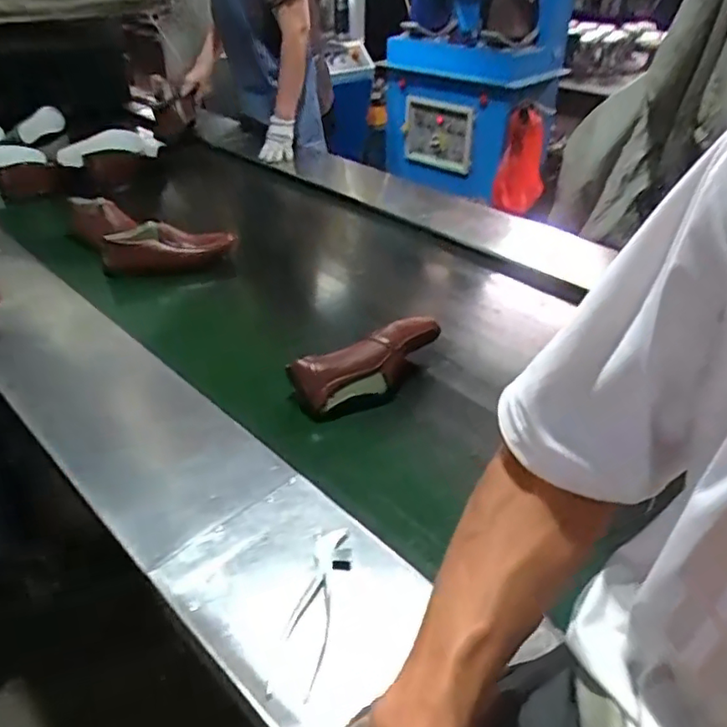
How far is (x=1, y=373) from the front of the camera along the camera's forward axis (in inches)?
43.90

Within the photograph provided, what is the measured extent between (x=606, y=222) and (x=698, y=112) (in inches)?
13.82

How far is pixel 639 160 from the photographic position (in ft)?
5.580

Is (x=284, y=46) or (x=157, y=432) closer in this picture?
(x=157, y=432)

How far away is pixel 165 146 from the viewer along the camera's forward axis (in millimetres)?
2119

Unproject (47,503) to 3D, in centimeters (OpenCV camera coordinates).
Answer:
(-61.6, 27.2, 119.1)

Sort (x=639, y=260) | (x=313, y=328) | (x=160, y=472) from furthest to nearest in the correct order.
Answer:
1. (x=313, y=328)
2. (x=160, y=472)
3. (x=639, y=260)

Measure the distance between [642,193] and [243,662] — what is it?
158.9 cm

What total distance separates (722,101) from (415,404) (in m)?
1.052

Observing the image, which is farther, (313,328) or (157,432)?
(313,328)

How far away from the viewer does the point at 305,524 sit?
0.754 metres

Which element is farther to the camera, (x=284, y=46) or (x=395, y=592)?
(x=284, y=46)

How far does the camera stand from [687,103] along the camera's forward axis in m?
1.475

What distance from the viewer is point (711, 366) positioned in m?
0.284

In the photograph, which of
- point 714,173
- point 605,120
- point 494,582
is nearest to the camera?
point 714,173

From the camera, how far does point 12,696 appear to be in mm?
1227

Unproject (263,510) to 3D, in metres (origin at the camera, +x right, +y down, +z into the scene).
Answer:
(-0.127, 0.187, 0.774)

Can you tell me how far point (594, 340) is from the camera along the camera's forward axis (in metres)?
0.359

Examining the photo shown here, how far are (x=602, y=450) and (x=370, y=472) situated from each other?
0.675 metres

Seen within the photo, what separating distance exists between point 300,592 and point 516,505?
1.269 ft

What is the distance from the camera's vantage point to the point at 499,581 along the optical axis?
37.5 centimetres

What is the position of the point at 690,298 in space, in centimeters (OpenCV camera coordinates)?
(14.8, -3.0, 27.7)

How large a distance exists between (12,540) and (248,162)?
4.534 ft
